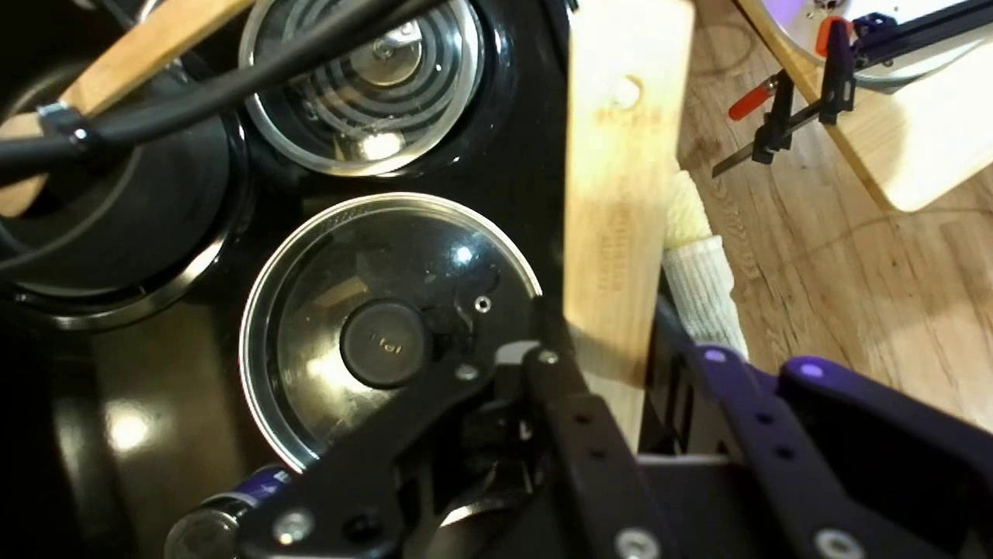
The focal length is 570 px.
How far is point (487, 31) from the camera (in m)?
0.431
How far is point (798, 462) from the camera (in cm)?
8.8
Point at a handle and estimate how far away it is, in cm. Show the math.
Location: (621, 226)
Edge pixels: (564, 223), (666, 227)
Size in the image = √((666 - 564)² + (227 - 223)²) = 102 px
Real size ≈ 2.5 cm
Depth = focal length × real size / size in the image = 570 × 2.5 / 102 = 14.0 cm
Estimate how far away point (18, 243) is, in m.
0.388
